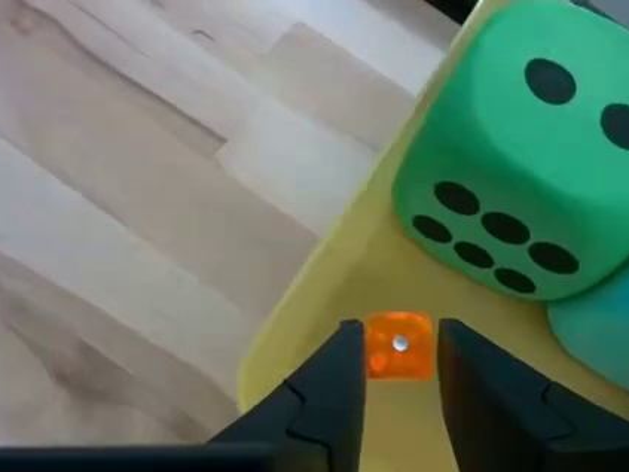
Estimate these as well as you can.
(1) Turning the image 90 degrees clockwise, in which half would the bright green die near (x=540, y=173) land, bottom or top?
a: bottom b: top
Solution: a
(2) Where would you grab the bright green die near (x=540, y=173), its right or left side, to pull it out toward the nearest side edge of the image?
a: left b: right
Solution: b
